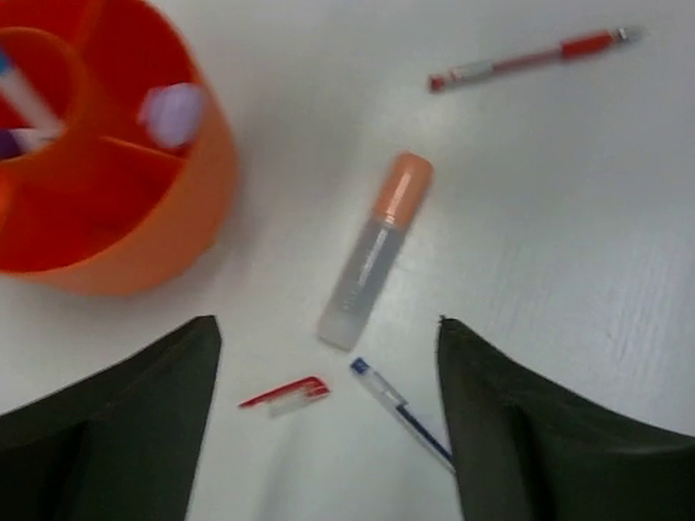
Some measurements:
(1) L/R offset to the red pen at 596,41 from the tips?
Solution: 163 millimeters right
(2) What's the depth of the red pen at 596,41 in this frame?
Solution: 342 millimeters
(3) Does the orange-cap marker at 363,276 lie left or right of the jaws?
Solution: right
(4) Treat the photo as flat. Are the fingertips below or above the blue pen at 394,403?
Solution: above
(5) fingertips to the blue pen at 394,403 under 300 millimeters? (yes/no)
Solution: yes
